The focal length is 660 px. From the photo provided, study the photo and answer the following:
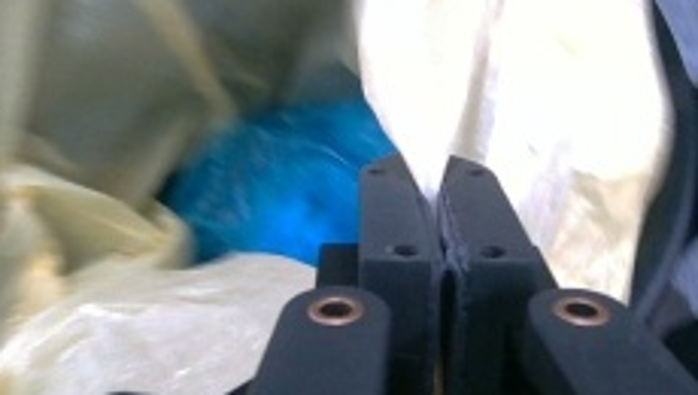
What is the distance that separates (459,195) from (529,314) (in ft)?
0.122

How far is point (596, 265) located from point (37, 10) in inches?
7.90

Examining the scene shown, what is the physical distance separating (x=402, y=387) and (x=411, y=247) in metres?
0.019

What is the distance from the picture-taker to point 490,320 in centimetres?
8.8

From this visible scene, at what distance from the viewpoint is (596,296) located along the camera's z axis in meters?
0.081

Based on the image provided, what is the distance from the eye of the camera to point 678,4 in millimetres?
1765

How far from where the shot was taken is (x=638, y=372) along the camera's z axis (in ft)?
0.217

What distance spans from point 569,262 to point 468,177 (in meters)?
0.035

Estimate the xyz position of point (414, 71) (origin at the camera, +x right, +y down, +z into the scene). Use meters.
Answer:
(0.015, -0.028, 0.147)

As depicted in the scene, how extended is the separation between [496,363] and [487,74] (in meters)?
0.082

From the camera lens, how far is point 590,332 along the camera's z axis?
73mm

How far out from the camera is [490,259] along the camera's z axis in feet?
0.286

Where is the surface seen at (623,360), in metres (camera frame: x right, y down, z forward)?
(0.030, 0.017, 0.068)

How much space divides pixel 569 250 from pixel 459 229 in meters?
0.055

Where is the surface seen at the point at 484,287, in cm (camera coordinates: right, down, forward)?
(1.8, 1.2, 8.7)

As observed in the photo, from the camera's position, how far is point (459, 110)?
0.140m

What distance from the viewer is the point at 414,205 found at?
0.360ft

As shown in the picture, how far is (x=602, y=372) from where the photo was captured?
0.217ft
